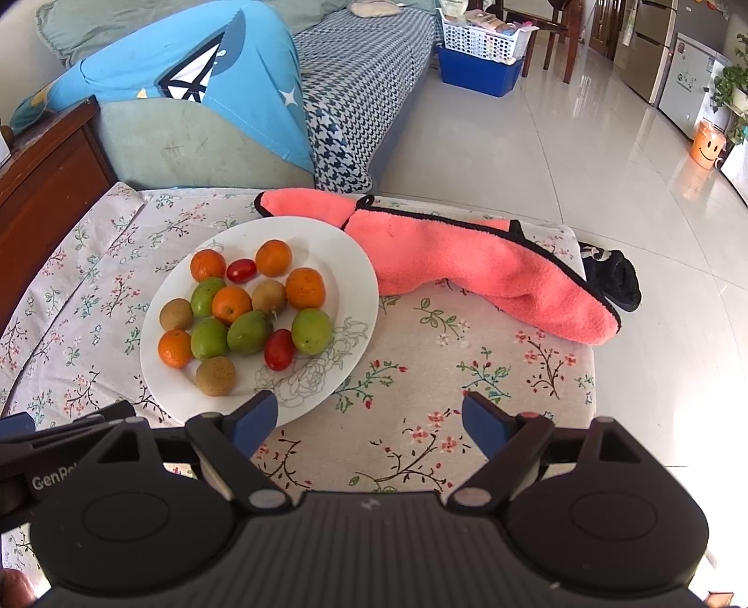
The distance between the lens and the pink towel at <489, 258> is 0.25 meters.
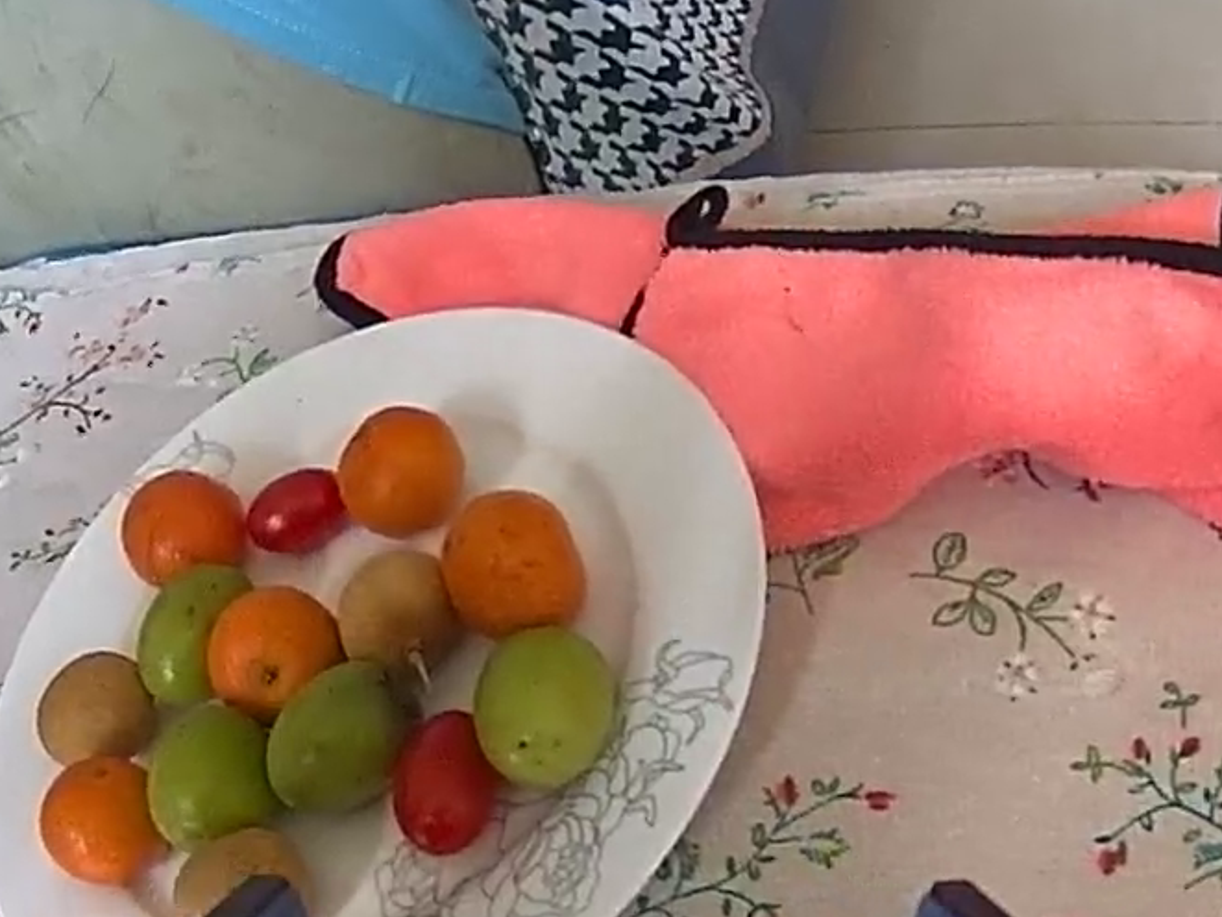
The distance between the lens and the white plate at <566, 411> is 0.33 meters.
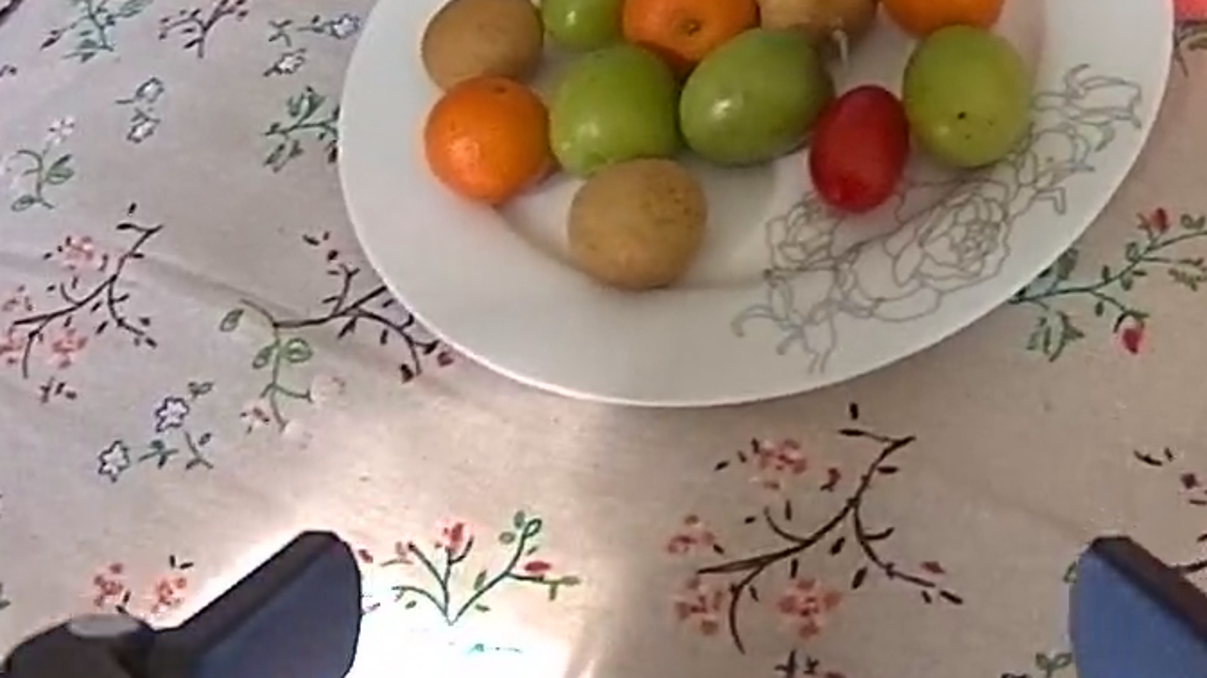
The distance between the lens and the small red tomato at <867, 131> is 0.28 meters.
